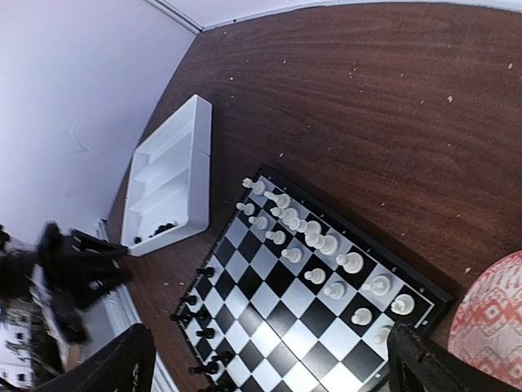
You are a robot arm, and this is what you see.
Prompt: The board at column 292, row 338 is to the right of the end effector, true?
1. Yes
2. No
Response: 1

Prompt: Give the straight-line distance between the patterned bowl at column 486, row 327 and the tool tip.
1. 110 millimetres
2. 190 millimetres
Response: 2

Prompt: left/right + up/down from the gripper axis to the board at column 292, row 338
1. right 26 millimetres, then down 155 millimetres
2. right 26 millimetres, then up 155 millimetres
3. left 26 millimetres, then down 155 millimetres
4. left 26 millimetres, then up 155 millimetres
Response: 1

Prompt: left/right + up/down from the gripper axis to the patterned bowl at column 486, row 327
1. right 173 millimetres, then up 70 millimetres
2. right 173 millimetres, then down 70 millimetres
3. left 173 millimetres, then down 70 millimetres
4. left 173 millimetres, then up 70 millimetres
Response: 2

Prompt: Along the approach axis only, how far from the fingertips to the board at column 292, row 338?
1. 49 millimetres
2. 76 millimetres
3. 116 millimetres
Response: 3

